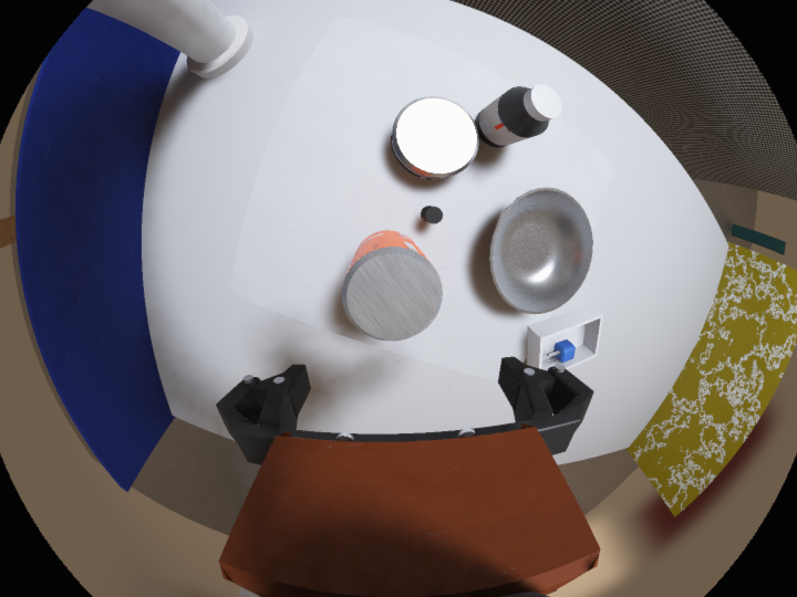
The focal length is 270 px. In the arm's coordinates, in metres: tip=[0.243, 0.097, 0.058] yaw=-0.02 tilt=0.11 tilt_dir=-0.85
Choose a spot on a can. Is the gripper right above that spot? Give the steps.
Can: at (391, 287)
Spot straight below the gripper: (393, 306)
Error right in the picture ≈ 0.000 m
Error up in the picture ≈ 0.014 m
Picture right, in the arm's axes = (cos(yaw), sin(yaw)) = (cos(-0.02), sin(-0.02)) = (1.000, -0.020)
Picture up, in the arm's axes = (-sin(yaw), cos(yaw)) = (0.020, 1.000)
Move = error right × picture right + error up × picture up = 0.000 × (1.000, -0.020) + 0.014 × (0.020, 1.000) = (0.000, 0.014) m
New position = tip + move = (0.243, 0.097) + (0.000, 0.014) = (0.243, 0.111) m
Distance to move = √(0.000² + 0.014²) = 0.014 m
Lined up (within 0.02 m)? 0.014 < 0.02, so yes
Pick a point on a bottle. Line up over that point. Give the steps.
Bottle: at (517, 115)
Spot straight below the gripper: (393, 306)
Error right in the picture ≈ 0.110 m
Error up in the picture ≈ 0.150 m
Picture right, in the arm's axes = (cos(yaw), sin(yaw)) = (cos(-0.02), sin(-0.02)) = (1.000, -0.020)
Picture up, in the arm's axes = (-sin(yaw), cos(yaw)) = (0.020, 1.000)
Move = error right × picture right + error up × picture up = 0.110 × (1.000, -0.020) + 0.150 × (0.020, 1.000) = (0.113, 0.148) m
New position = tip + move = (0.243, 0.097) + (0.113, 0.148) = (0.356, 0.245) m
Distance to move = √(0.113² + 0.148²) = 0.186 m
Lined up to begin with (within 0.02 m)? 0.186 ≥ 0.02, so no
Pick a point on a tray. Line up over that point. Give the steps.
Tray: at (561, 324)
Spot straight below the gripper: (393, 306)
Error right in the picture ≈ 0.229 m
Error up in the picture ≈ -0.080 m
Picture right, in the arm's axes = (cos(yaw), sin(yaw)) = (cos(-0.02), sin(-0.02)) = (1.000, -0.020)
Picture up, in the arm's axes = (-sin(yaw), cos(yaw)) = (0.020, 1.000)
Move = error right × picture right + error up × picture up = 0.229 × (1.000, -0.020) + (-0.080) × (0.020, 1.000) = (0.227, -0.085) m
New position = tip + move = (0.243, 0.097) + (0.227, -0.085) = (0.470, 0.012) m
Distance to move = √(0.227² + (-0.085)²) = 0.242 m
Lined up to begin with (within 0.02 m)? 0.242 ≥ 0.02, so no
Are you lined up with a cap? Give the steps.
Cap: at (432, 215)
Spot straight below the gripper: (393, 306)
Error right in the picture ≈ 0.045 m
Error up in the picture ≈ 0.059 m
Picture right, in the arm's axes = (cos(yaw), sin(yaw)) = (cos(-0.02), sin(-0.02)) = (1.000, -0.020)
Picture up, in the arm's axes = (-sin(yaw), cos(yaw)) = (0.020, 1.000)
Move = error right × picture right + error up × picture up = 0.045 × (1.000, -0.020) + 0.059 × (0.020, 1.000) = (0.046, 0.058) m
New position = tip + move = (0.243, 0.097) + (0.046, 0.058) = (0.289, 0.155) m
Distance to move = √(0.046² + 0.058²) = 0.074 m
Lined up (within 0.02 m)? 0.074 ≥ 0.02, so no
